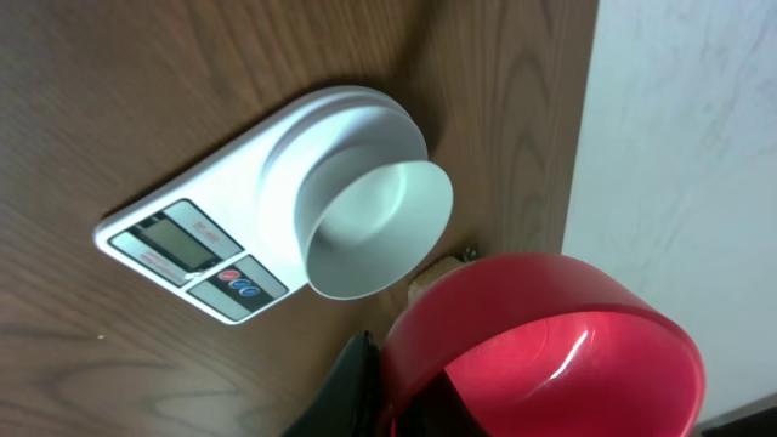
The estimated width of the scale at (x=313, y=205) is 119 millimeters.
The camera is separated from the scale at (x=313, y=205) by 237 millimeters.
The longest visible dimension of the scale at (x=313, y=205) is 218 millimeters.
